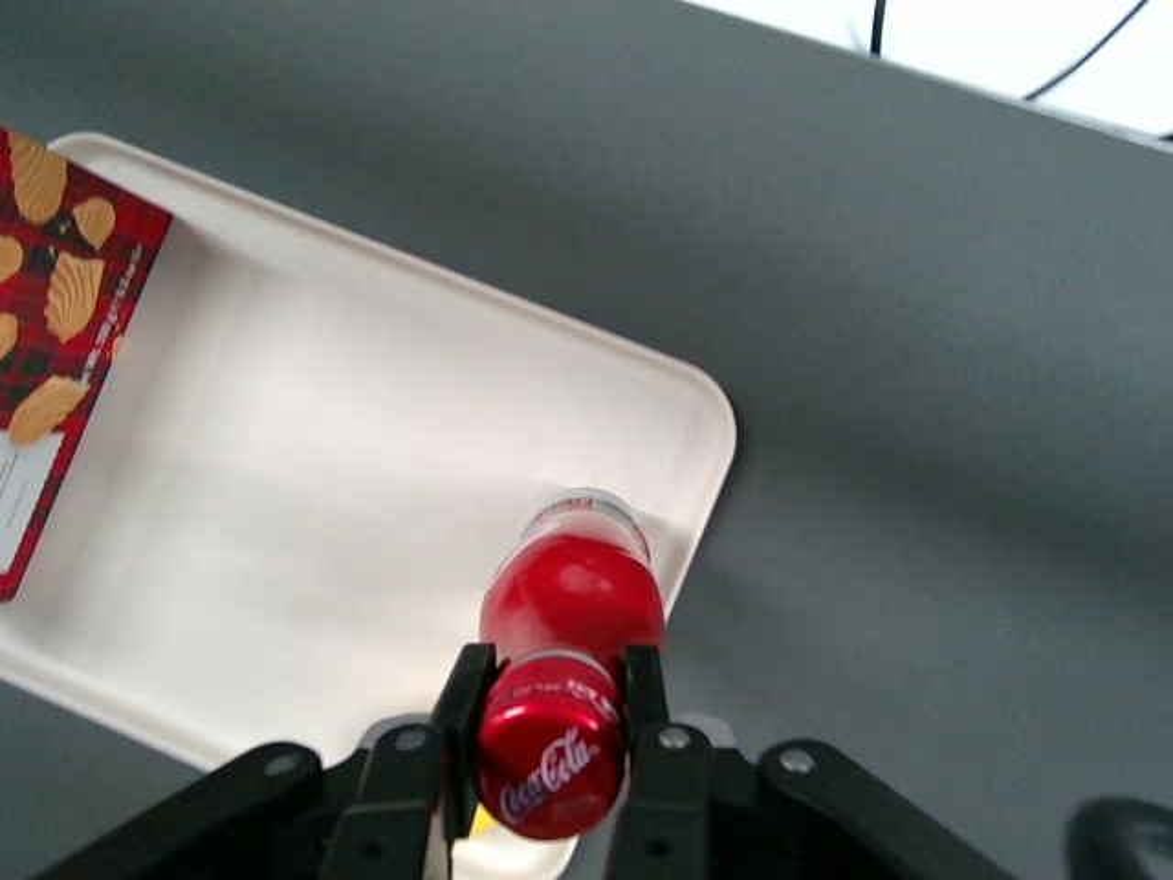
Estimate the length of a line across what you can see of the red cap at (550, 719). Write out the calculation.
Physical span ≈ 3.1 cm
Edges: (550, 653), (550, 838)
Span in the image = 838 - 653 = 185 px
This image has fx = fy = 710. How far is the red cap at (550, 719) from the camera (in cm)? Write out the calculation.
Depth = focal length × physical span / span in the image = 710 × 3.1 / 185 = 11.9 cm
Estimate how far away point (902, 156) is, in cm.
34.2
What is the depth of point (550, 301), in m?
0.349
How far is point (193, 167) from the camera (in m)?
0.362
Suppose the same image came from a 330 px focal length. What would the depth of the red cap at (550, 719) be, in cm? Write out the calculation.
Depth = focal length × physical span / span in the image = 330 × 3.1 / 185 = 5.5 cm
